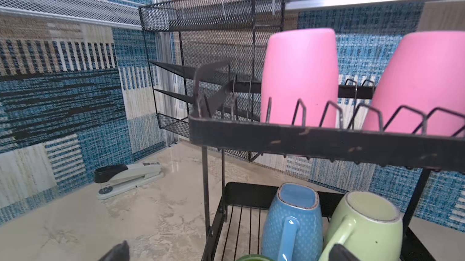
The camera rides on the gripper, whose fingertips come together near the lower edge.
(1) For alignment with the blue mug at [292, 230], what lateral step should the arm take?
[A] 2.8 inches right
[B] 2.8 inches left
Solution: [A]
(2) What's the forward offset of the pale-green mug at [365, 226] from the fingertips along the tool axis?
[A] 1.3 inches
[B] 1.9 inches
[C] 4.2 inches
[D] 2.8 inches
Solution: [C]
(3) how far away is the blue mug at [292, 230] from the camera in this shot
[A] 15.4 inches
[B] 9.3 inches
Solution: [B]
(4) Please say if the pale-green mug at [365, 226] is on the left or right of the tool.
[A] right
[B] left
Solution: [A]
